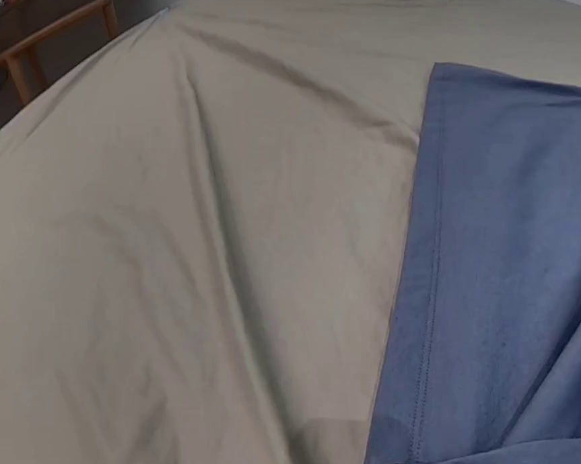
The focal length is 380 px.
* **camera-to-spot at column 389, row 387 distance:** 16 centimeters
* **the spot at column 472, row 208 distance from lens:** 24 centimeters
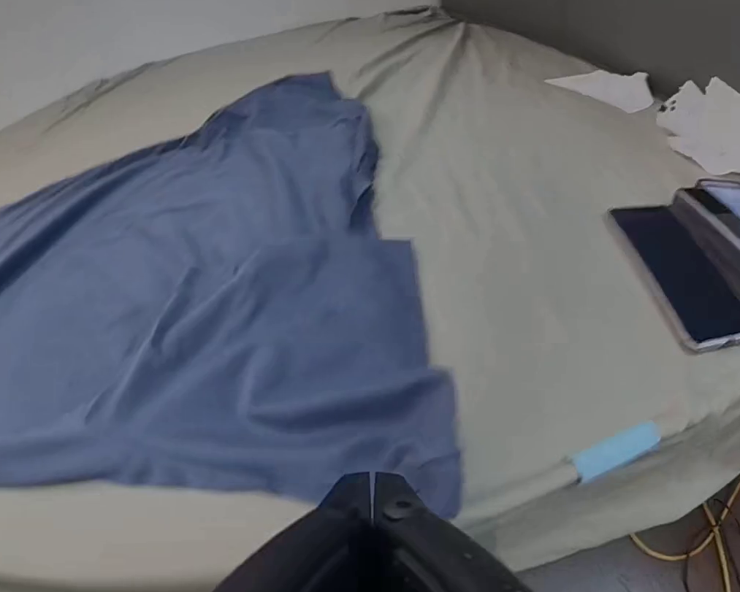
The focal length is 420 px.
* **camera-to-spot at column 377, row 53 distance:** 77 centimeters
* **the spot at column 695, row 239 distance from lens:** 29 centimeters
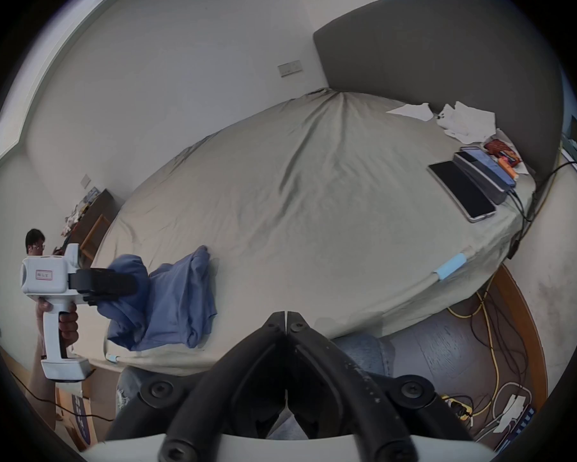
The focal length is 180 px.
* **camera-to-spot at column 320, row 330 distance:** 19 centimeters
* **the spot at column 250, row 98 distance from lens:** 113 centimeters
